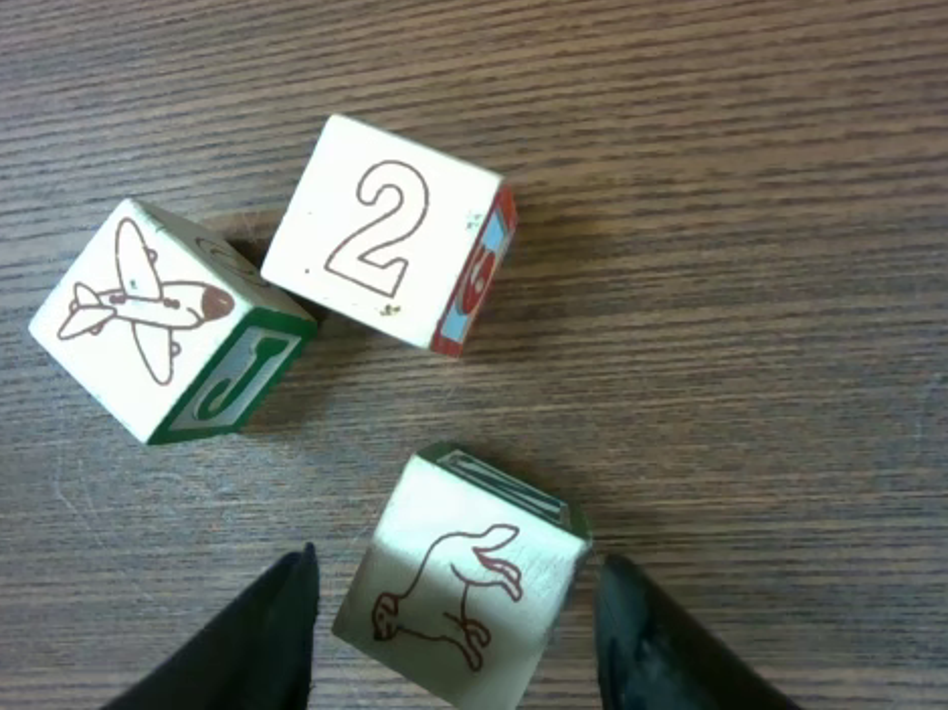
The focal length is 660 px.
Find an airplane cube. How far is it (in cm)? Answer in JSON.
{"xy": [164, 324], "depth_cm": 10.5}
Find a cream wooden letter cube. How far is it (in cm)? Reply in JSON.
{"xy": [455, 597], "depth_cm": 8.2}
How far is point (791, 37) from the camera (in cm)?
12.3
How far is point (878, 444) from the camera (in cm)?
11.5
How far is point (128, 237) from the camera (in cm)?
10.7
